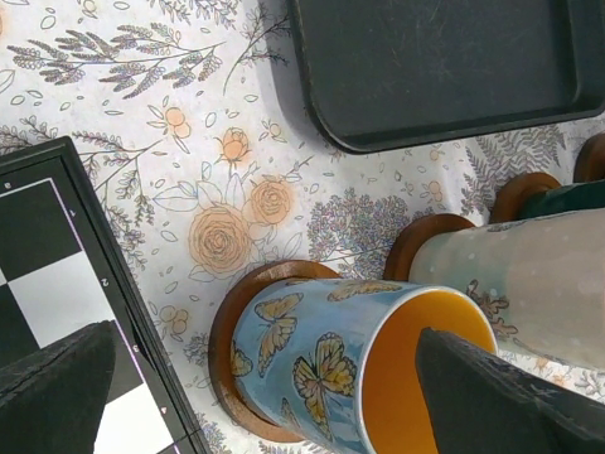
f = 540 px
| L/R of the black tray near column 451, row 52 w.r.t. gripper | right |
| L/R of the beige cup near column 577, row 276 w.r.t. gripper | right |
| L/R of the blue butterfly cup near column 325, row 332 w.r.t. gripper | right |
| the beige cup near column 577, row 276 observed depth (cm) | 26.5 |
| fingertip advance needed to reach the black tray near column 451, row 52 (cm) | 31.0 |
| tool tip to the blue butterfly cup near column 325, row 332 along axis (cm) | 4.8 |
